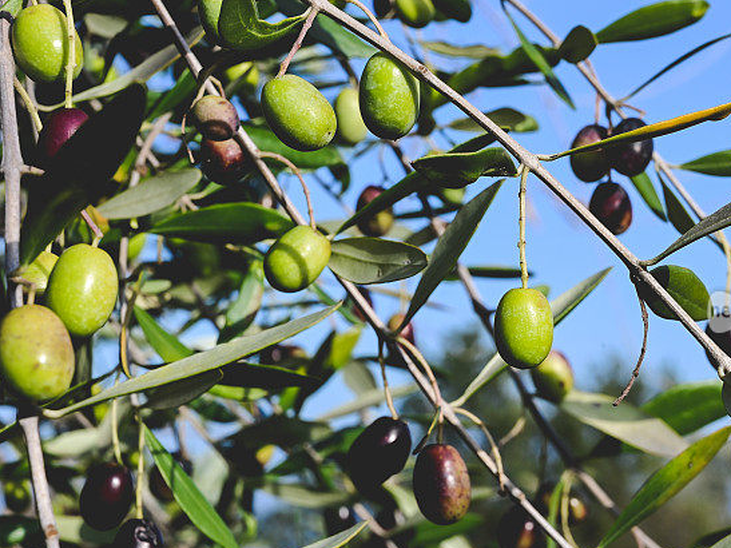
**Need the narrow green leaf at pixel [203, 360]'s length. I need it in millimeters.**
approximately 66 mm

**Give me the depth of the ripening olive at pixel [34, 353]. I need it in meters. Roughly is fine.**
approximately 0.25 m

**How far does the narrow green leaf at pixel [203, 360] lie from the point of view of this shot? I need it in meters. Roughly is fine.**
approximately 0.27 m

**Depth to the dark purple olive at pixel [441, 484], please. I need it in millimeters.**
approximately 324 mm

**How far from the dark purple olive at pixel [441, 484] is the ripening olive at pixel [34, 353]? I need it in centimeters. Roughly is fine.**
approximately 12 cm

